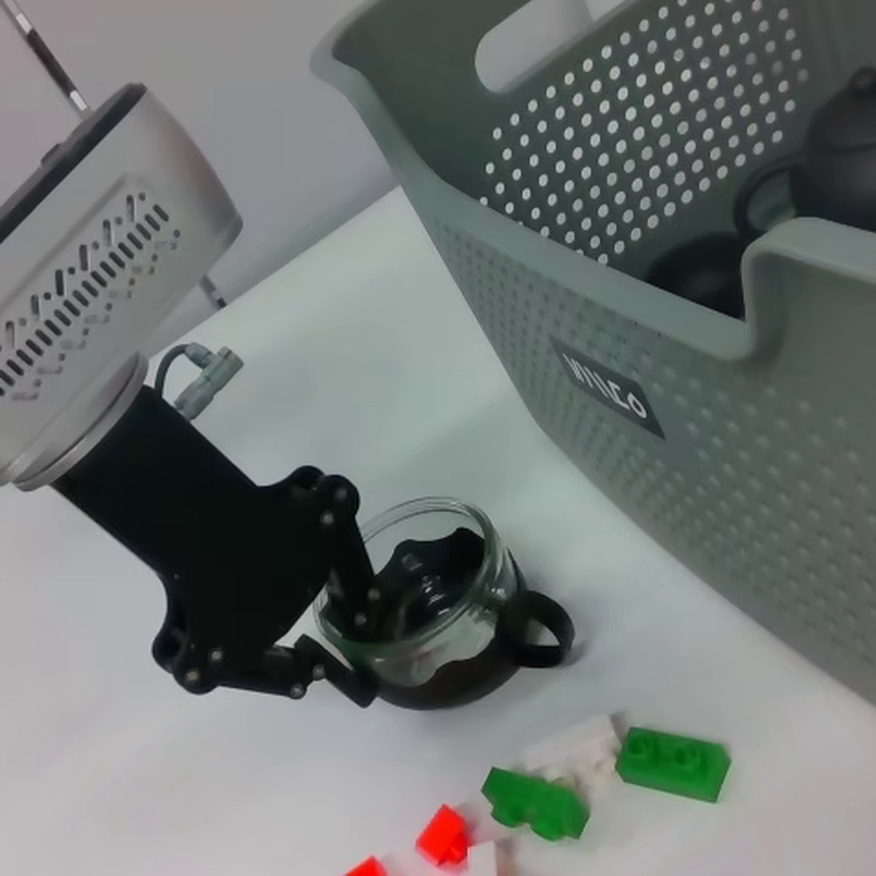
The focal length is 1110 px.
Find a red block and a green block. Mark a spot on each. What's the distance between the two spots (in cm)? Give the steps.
Red block: at (440, 843), depth ≈ 36.2 cm
Green block: at (657, 760), depth ≈ 34.8 cm
Offset across the image ≈ 7.4 cm
Depth offset = 36.2 - 34.8 = 1.4 cm
Total distance = sqrt(offset across the image^2 + depth offset^2) = sqrt(7.4^2 + 1.4^2) = 7.5 cm
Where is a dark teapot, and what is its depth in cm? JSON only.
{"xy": [871, 138], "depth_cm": 46.5}
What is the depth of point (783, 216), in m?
0.505
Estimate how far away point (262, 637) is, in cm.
35.8
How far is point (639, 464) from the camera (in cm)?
36.3
